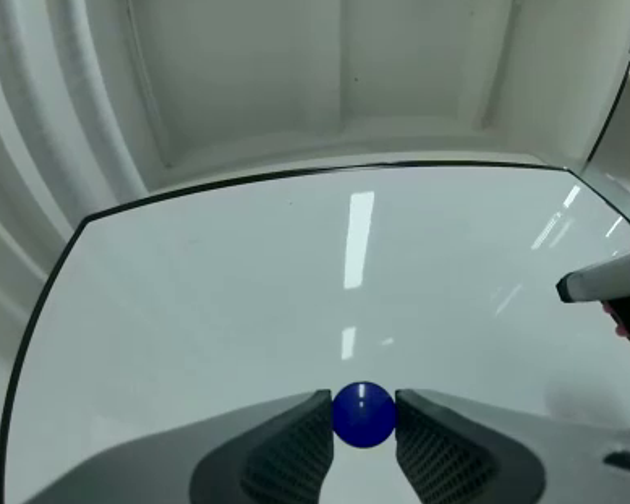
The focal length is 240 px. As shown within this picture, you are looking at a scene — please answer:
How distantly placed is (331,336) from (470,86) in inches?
106.34

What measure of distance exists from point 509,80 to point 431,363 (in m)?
2.943

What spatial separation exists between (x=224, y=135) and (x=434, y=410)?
2095mm

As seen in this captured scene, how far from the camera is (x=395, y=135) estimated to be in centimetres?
183.4

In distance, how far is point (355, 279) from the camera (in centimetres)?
25.6

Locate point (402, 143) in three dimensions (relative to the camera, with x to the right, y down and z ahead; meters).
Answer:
(0.657, -0.870, 1.770)

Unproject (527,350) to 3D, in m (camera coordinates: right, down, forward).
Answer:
(0.202, 0.095, 0.169)

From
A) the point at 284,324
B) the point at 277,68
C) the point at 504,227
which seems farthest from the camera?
the point at 277,68

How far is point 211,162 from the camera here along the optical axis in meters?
1.716

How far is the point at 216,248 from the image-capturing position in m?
0.311

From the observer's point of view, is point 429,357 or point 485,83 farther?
point 485,83

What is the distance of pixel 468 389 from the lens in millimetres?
158

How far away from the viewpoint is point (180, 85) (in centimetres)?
144.9

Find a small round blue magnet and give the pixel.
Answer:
[363,414]

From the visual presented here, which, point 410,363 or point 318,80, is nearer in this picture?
point 410,363

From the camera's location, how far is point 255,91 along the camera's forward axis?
5.289ft

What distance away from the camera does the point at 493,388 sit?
0.503 feet

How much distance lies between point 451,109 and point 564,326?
101.38 inches
